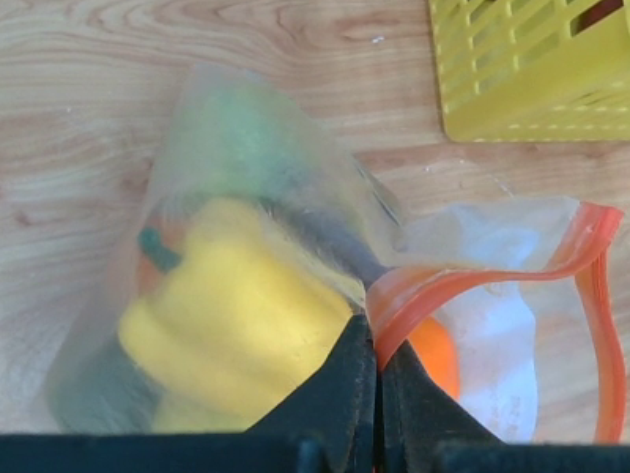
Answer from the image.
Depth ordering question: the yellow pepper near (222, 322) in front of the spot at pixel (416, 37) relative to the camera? Yes
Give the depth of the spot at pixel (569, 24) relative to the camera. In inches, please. I'd estimate 11.0 inches.
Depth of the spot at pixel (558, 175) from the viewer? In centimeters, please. Maybe 46.7 centimeters.
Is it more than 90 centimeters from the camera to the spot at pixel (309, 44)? No
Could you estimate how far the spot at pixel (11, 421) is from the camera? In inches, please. The spot at pixel (11, 421) sits about 13.7 inches away.
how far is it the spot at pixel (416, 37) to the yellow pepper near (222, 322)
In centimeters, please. Close to 31.2 centimeters.
